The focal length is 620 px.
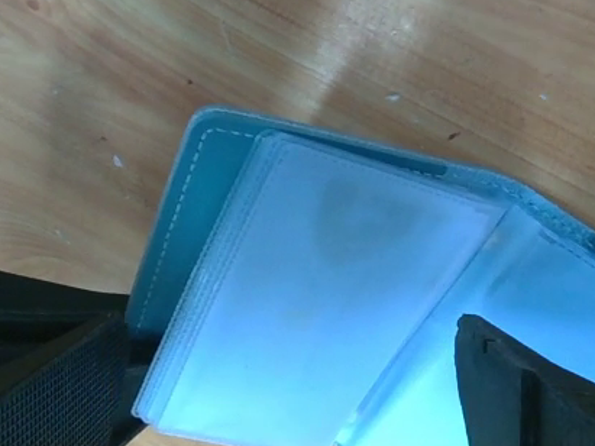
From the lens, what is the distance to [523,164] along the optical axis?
0.490 ft

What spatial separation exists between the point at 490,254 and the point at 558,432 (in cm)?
6.8

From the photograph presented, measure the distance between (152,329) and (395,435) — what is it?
7.7cm

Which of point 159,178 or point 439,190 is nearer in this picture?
point 439,190

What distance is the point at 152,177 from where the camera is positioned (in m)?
0.192

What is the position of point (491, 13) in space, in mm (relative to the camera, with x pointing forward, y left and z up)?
(141, -44, 47)

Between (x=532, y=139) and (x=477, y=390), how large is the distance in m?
0.061

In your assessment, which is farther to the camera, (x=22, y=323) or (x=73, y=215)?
(x=73, y=215)

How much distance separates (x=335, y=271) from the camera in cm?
14.0

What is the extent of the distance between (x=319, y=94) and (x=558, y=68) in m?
0.058

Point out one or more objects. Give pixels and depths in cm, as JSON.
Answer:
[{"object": "holder", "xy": [576, 319], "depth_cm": 14.8}]

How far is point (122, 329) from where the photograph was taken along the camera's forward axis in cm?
14.6

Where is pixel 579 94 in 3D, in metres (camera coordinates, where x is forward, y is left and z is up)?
(0.140, -0.064, 0.029)

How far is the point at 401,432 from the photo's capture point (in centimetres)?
17.6

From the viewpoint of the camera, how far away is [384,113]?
15.8 cm

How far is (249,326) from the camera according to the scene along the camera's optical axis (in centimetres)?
14.5

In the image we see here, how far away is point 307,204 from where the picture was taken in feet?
0.425

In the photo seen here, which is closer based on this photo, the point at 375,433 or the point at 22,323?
the point at 22,323
